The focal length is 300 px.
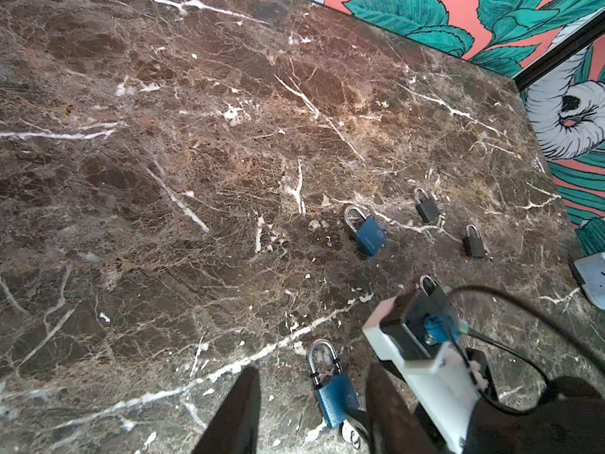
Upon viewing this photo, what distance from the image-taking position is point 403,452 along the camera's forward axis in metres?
0.064

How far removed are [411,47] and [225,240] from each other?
0.524m

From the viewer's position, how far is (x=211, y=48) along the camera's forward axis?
383 millimetres

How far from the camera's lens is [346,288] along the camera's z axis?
36.3 centimetres

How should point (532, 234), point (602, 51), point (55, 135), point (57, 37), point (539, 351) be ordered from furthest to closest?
1. point (602, 51)
2. point (532, 234)
3. point (539, 351)
4. point (57, 37)
5. point (55, 135)

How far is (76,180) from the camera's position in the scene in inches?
11.06

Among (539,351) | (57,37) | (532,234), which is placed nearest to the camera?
(57,37)

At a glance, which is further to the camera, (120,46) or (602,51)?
(602,51)

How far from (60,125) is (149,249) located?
13.9cm

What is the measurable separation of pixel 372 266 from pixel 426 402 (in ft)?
0.632

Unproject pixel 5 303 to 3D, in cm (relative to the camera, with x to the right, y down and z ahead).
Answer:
(-22.3, 5.3, 23.9)

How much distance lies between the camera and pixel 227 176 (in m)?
0.342

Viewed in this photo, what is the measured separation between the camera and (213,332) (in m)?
0.292

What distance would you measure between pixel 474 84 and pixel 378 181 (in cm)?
40.7

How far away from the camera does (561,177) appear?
2.326 feet

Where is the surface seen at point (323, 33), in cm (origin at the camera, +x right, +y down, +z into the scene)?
(3.6, -29.8, 48.2)

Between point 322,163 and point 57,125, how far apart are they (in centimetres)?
28.2

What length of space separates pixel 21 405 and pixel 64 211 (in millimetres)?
137

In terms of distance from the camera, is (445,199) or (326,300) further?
(445,199)

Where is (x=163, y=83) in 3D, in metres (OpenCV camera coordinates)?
(-0.158, -0.153, 0.342)

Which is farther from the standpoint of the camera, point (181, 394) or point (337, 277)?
point (337, 277)

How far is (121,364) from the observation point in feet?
0.845

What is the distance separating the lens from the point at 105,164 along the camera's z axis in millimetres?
294
